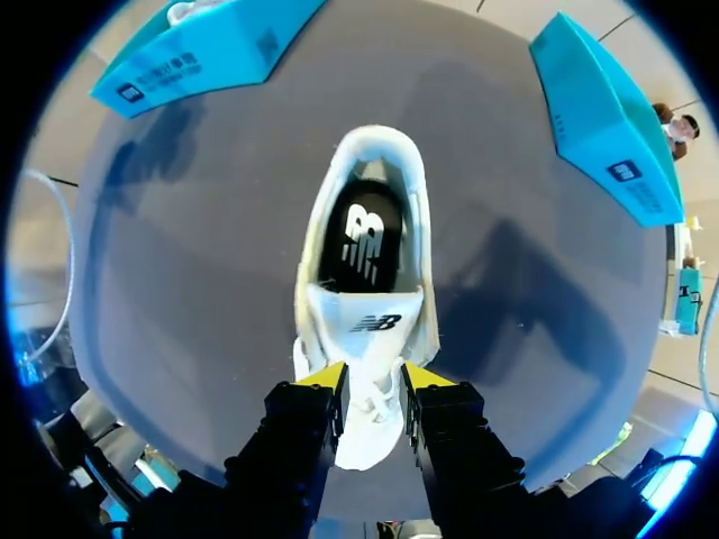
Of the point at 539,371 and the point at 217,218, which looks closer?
the point at 217,218

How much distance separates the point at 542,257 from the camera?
0.234 meters

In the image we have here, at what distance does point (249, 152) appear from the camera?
20.6cm

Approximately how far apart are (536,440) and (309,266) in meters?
0.435

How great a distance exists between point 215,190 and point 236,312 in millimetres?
137

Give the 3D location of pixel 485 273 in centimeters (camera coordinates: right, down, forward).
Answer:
(11.6, -0.3, 23.0)

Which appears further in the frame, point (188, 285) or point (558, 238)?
point (558, 238)

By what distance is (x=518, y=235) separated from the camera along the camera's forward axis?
23.0 cm

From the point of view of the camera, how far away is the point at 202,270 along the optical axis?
20.9 centimetres

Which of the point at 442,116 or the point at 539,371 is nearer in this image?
the point at 442,116

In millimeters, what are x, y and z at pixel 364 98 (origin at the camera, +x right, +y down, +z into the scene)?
(-12, -200, 211)

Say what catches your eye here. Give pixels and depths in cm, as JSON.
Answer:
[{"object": "black insole", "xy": [360, 240], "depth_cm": 18.3}, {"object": "shoe tongue", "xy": [370, 323], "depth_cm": 13.0}]

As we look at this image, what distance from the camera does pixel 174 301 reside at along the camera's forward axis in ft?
0.679

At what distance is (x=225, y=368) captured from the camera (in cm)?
21.5

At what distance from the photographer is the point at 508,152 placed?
0.225 m

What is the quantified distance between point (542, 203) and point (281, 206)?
0.301 meters

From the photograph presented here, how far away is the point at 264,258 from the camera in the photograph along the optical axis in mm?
214
